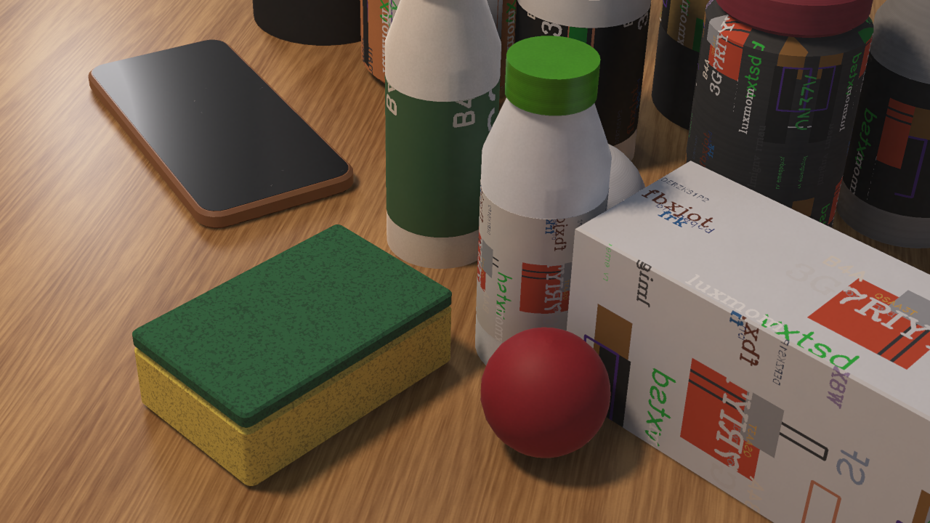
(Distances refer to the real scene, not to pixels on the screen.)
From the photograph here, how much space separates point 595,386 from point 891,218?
187mm

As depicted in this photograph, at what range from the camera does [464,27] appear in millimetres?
502

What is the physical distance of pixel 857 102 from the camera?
1.700 feet

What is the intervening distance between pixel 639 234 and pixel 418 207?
0.376 feet

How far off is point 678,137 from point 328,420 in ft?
0.82

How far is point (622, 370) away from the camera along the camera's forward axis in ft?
1.54

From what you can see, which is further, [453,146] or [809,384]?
[453,146]

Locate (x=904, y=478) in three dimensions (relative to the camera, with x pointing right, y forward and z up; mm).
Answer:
(125, 400, -62)

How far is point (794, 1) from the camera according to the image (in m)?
0.48

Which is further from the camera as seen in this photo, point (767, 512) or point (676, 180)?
point (676, 180)

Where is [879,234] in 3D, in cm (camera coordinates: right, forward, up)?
(17.0, 57.7, 1.1)

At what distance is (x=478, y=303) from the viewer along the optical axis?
50.1 cm

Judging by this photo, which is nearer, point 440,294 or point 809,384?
point 809,384

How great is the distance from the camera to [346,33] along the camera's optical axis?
2.320 ft

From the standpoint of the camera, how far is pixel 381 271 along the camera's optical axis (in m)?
0.50

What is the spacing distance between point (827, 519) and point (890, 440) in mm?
43

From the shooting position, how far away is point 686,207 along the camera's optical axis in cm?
46.8
